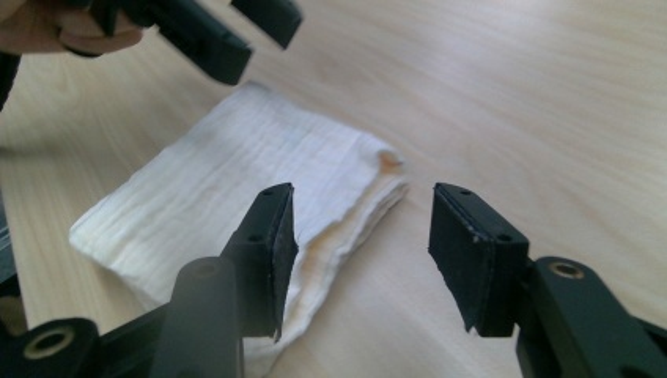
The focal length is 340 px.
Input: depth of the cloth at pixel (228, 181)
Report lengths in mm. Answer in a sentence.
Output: The cloth at pixel (228, 181) is at a depth of 193 millimetres.
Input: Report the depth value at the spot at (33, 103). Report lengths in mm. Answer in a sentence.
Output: The camera is separated from the spot at (33, 103) by 329 millimetres.
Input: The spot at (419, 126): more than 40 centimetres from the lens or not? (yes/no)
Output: No.
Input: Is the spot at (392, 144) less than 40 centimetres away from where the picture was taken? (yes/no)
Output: Yes.
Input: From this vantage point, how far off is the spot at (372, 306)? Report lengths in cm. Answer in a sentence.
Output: Seen from the camera, the spot at (372, 306) lies at a depth of 15.8 centimetres.
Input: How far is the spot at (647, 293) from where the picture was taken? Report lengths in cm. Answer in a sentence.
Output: The z-distance from the camera to the spot at (647, 293) is 14.3 centimetres.
